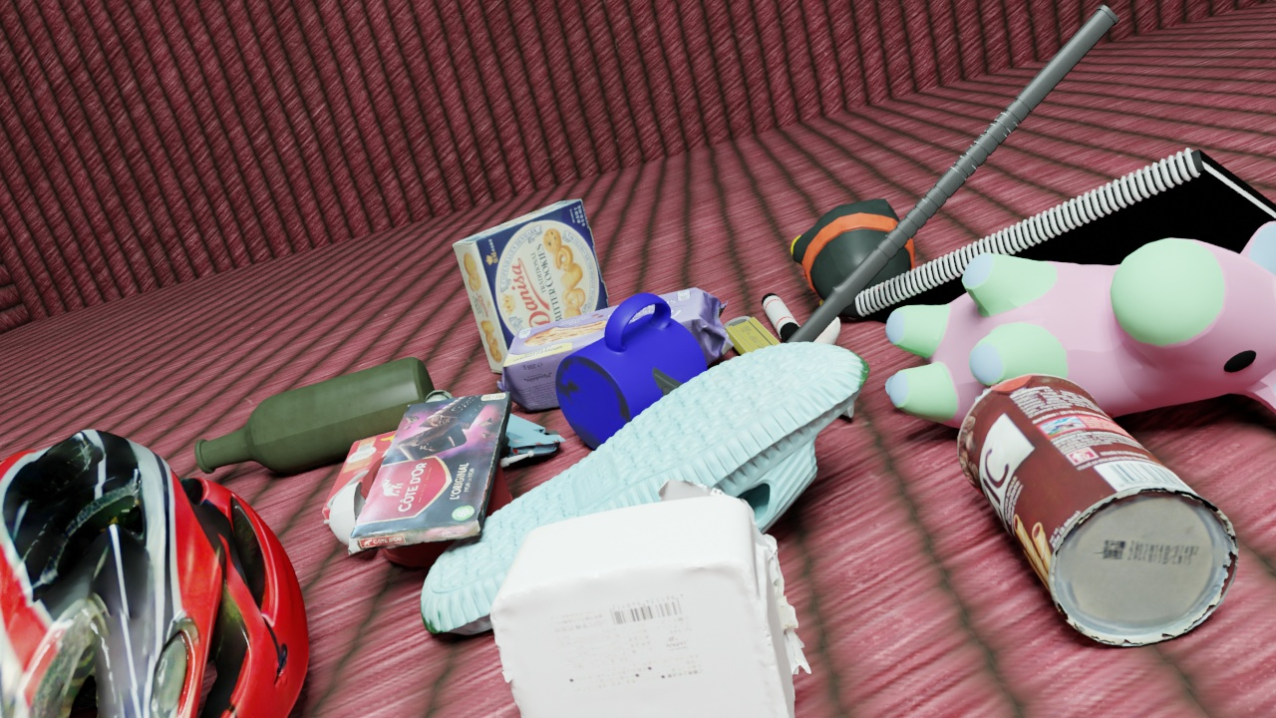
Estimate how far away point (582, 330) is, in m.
0.779
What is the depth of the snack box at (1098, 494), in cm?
40.0
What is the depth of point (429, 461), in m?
0.560
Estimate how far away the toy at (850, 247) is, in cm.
80.6
